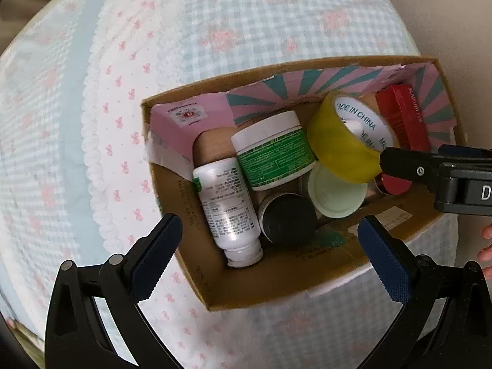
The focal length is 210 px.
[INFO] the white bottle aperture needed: 1.8 inches.
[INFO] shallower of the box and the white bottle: The box.
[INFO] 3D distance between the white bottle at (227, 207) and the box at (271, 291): 3.2 inches.
